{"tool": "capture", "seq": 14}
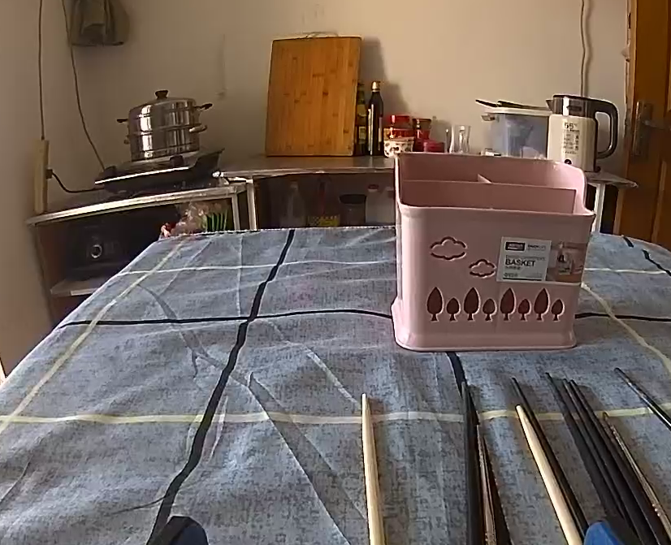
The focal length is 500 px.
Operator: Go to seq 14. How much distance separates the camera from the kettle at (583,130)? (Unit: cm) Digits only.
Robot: 126.5
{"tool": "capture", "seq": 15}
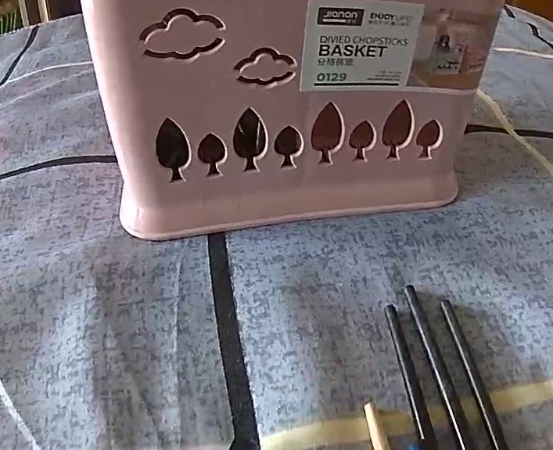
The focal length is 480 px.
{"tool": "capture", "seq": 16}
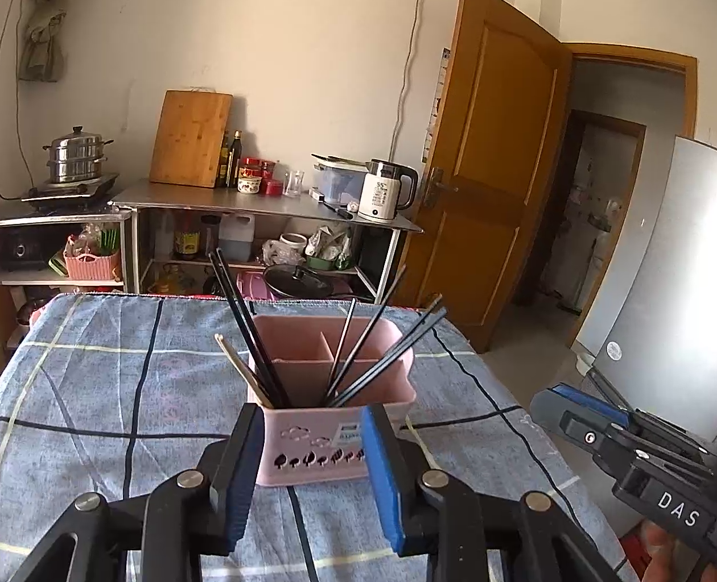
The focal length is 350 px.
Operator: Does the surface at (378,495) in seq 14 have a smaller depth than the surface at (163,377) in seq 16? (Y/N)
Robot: Y
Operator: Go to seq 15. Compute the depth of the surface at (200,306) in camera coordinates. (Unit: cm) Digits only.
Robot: 15.8
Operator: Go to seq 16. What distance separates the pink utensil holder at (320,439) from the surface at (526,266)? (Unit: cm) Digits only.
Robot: 321.8
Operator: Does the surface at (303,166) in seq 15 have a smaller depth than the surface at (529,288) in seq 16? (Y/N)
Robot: Y
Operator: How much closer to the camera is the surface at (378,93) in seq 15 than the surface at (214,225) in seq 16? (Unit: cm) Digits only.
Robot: 129.2
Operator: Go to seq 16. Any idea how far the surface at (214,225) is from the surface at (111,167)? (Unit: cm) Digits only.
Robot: 60.4
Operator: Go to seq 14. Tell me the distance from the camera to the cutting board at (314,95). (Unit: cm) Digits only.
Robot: 167.8
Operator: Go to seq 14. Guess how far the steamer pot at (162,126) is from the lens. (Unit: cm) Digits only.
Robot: 146.4
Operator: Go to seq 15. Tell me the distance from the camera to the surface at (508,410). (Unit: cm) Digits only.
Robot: 12.6
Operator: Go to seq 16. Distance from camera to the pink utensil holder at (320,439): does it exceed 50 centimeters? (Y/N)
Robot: N
